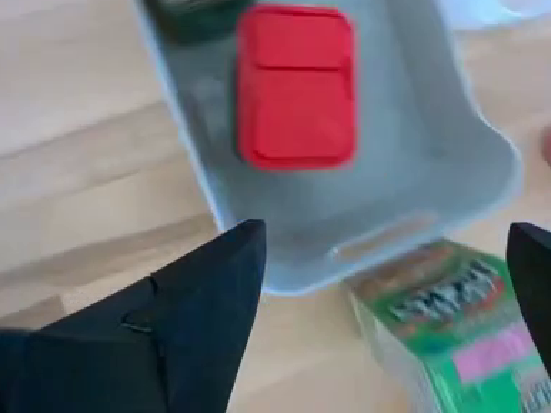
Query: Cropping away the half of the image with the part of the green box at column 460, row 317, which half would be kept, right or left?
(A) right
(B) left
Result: (B)
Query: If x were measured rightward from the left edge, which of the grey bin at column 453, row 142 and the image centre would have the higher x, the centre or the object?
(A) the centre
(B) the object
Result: (B)
